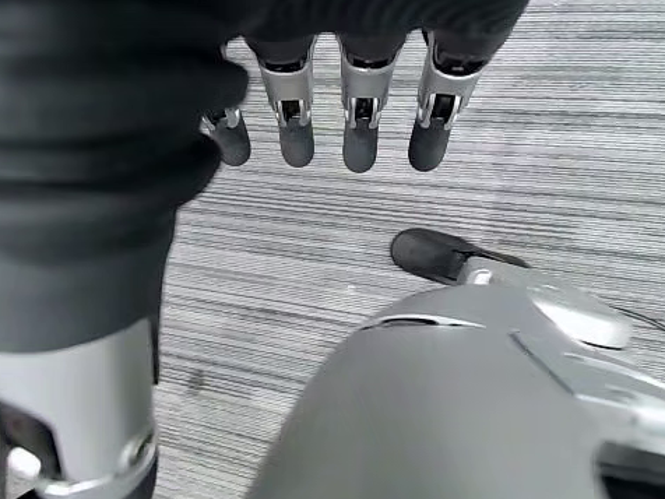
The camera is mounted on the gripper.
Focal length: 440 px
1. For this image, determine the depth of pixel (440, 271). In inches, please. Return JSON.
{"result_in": 22.0}
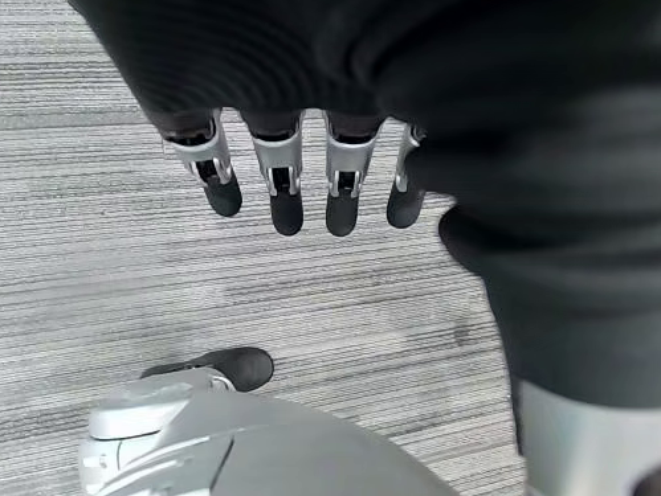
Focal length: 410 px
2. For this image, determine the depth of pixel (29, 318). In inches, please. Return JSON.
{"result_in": 19.1}
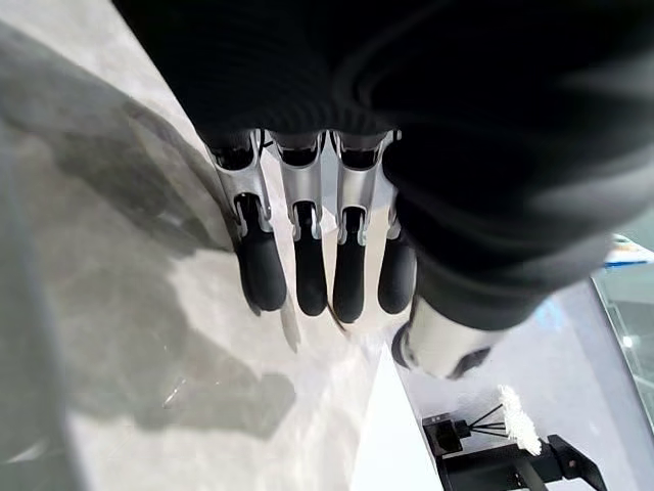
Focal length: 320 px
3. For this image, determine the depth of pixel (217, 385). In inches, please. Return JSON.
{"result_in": 3.7}
